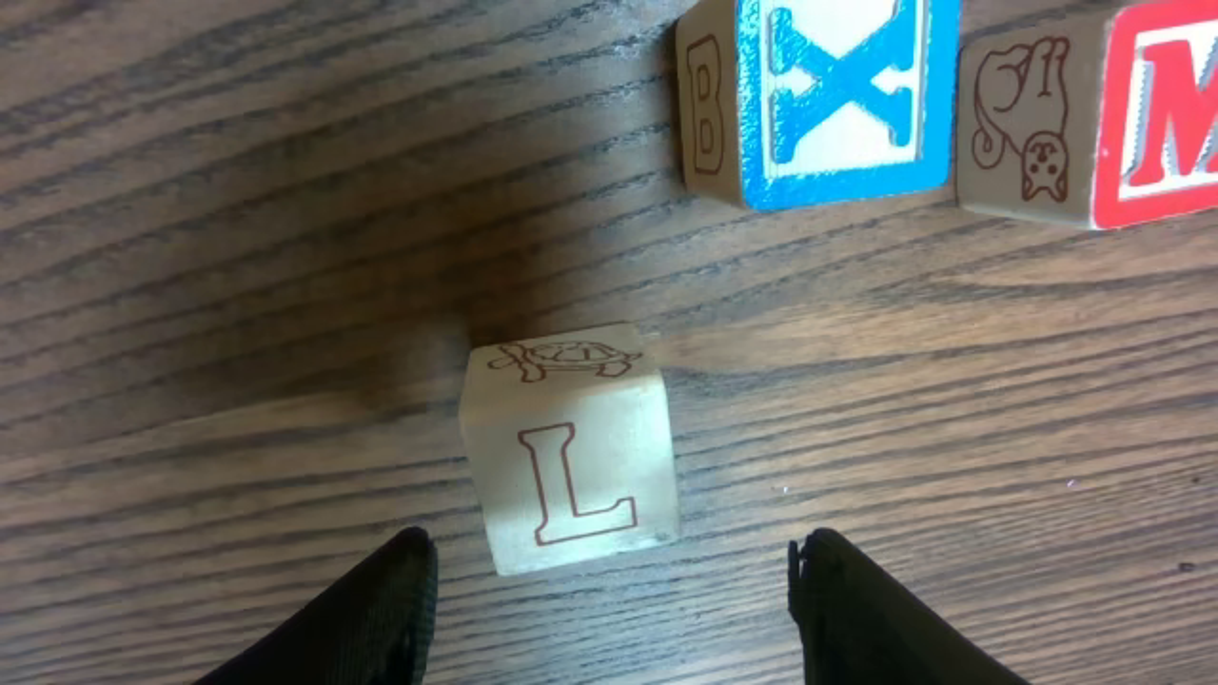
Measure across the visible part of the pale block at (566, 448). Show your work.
Physical size ≈ 3.0 cm
Edge pixels: (471, 466), (671, 429)
Apparent size = √((671 - 471)² + (466 - 429)²) = 203 px
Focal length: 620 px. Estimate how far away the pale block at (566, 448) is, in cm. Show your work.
Distance from the camera = focal length × physical size / apparent size = 620 × 3.0 / 203 = 9.2 cm
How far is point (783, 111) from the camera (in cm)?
7.9
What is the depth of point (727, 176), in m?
0.09
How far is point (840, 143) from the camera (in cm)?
8.1
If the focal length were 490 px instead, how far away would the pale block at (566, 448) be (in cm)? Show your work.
Distance from the camera = focal length × physical size / apparent size = 490 × 3.0 / 203 = 7.2 cm
